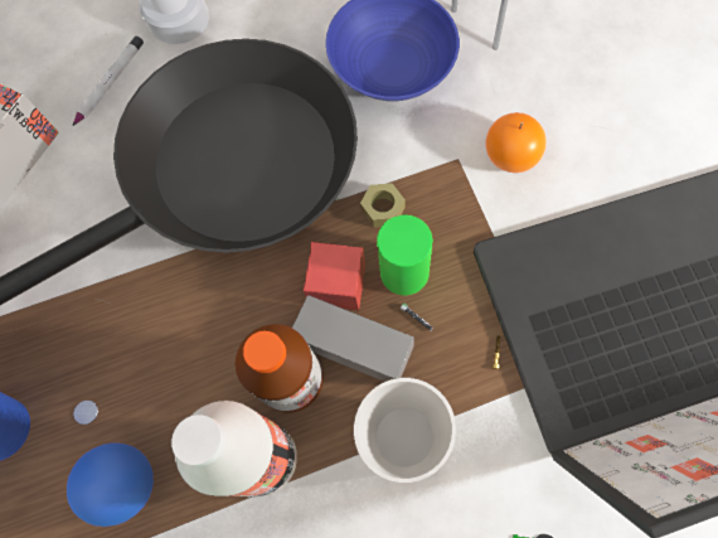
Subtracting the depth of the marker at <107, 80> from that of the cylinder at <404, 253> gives -16.9 centimetres.
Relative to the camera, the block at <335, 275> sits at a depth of 62.1 centimetres.
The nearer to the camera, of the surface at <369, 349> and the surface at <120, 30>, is the surface at <369, 349>.
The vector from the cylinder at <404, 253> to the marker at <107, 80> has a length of 40.2 centimetres.
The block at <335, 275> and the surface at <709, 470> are 34.1 centimetres apart.
